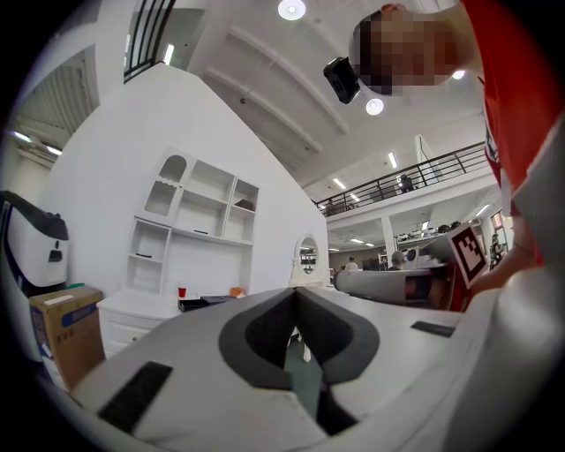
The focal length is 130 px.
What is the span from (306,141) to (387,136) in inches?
114.33

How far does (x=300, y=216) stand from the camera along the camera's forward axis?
200.6cm

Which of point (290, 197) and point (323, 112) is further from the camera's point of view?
point (323, 112)

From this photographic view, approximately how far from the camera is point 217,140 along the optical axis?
1.292 meters

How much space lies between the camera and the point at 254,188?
1.300 metres

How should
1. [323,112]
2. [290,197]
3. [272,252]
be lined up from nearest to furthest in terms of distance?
[272,252]
[290,197]
[323,112]

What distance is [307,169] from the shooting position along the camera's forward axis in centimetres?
526.3

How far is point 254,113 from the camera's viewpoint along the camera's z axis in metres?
3.434

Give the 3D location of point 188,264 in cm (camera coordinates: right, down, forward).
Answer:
(-79.8, 31.6, 94.1)

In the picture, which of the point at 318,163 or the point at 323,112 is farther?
the point at 318,163

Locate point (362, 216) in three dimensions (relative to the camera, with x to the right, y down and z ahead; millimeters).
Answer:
(2177, -269, 3435)

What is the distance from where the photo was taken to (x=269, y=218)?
159.3cm

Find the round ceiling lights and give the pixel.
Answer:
[290,8]

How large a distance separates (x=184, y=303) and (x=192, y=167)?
0.958 m

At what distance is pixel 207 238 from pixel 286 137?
470.3 centimetres

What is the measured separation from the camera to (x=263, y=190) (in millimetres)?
1626

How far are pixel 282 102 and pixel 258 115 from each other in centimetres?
87.3

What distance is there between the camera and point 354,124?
3.511m
